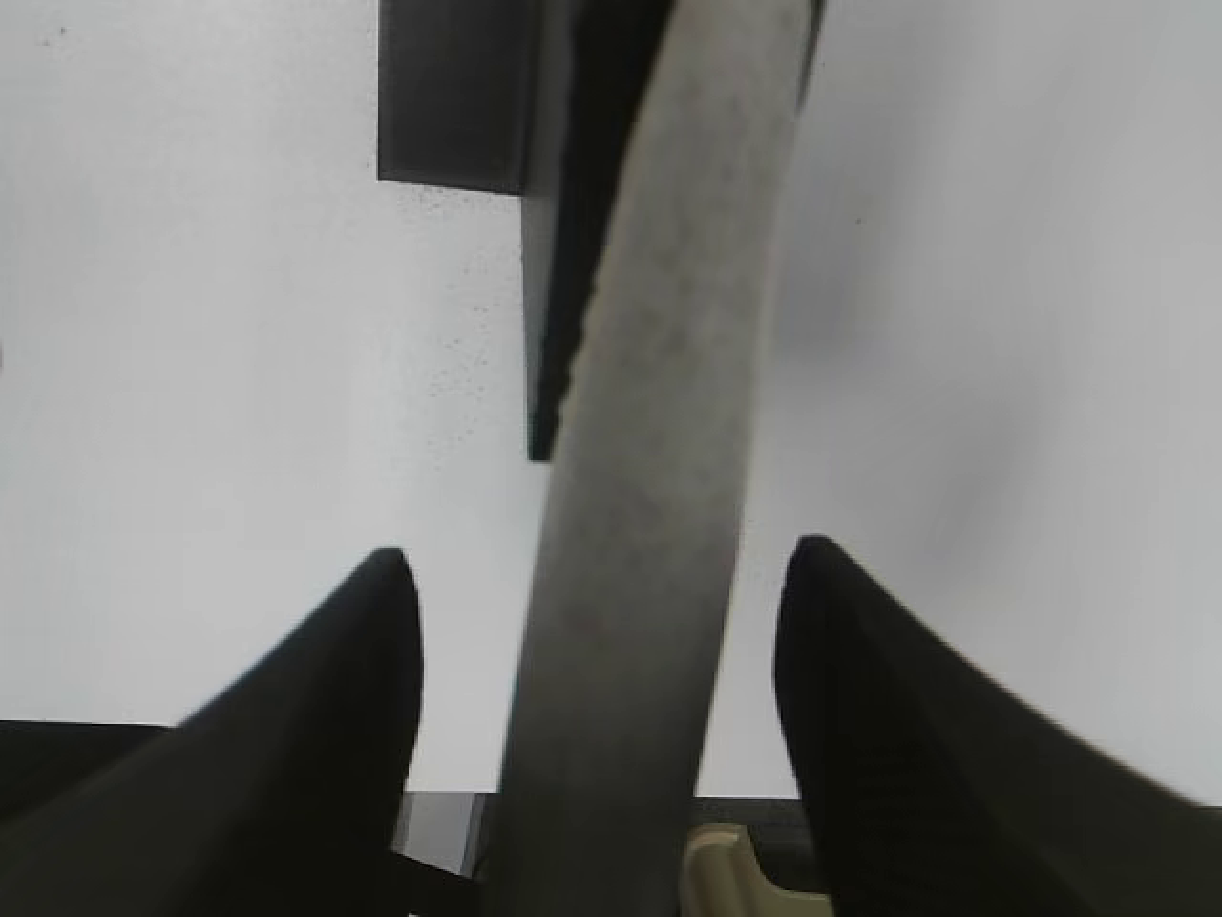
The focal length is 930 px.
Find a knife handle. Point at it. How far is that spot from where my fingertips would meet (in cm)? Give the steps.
Where the fingertips would meet: at (606, 619), depth ≈ 12.1 cm
Knife handle: at (659, 383), depth ≈ 7.4 cm
Ahead = object depth − fingertip depth = 7.4 − 12.1 = -4.7 cm
Right of the fingertips ≈ 0.5 cm
Down from the fingertips ≈ -2.9 cm
Distance = √(ahead² + right² + down²) = √((-4.7)² + 0.5² + (-2.9)²) = 5.5 cm
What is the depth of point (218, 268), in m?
0.207
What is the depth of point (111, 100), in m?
0.189
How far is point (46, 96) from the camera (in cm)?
18.7
